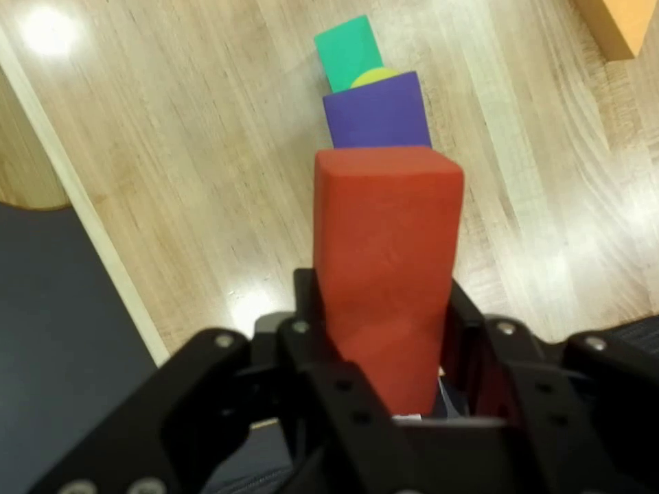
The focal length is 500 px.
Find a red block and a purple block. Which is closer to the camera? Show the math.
Red block: at (388, 226), depth ≈ 13.1 cm
Purple block: at (378, 112), depth ≈ 19.5 cm
Comparison: 13.1 < 19.5
Closer to the camera: red block
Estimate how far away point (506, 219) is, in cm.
42.3
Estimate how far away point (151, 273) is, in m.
0.481
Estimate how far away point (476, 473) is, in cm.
8.3
